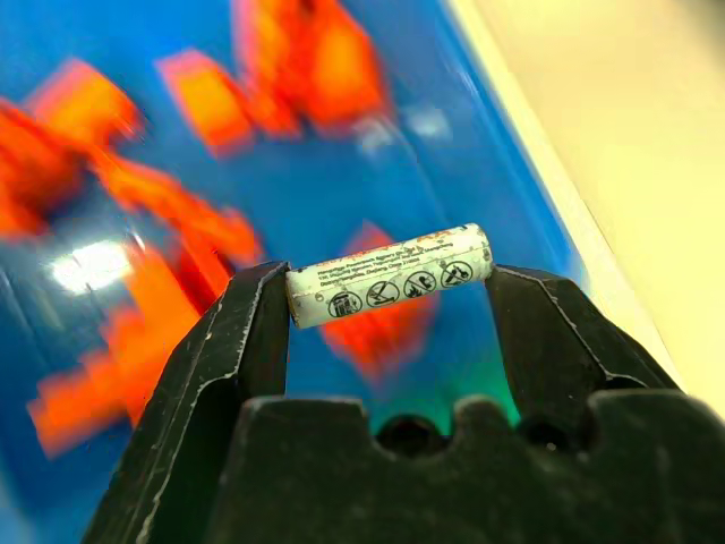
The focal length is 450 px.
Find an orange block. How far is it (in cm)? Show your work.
Location: (207, 95)
Opposite edges: (183, 113), (235, 82)
Apparent size = √((235 - 183)² + (113 - 82)²) = 61 px
Actual size ≈ 2.5 cm
Depth = focal length · actual size / apparent size = 450 · 2.5 / 61 = 18.4 cm
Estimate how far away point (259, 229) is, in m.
0.184
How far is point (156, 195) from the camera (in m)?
0.177
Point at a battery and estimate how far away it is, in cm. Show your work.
Location: (446, 260)
Opposite edges: (289, 301), (489, 248)
Apparent size = √((489 - 289)² + (301 - 248)²) = 207 px
Actual size ≈ 4.7 cm
Depth = focal length · actual size / apparent size = 450 · 4.7 / 207 = 10.2 cm
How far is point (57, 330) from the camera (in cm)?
16.5
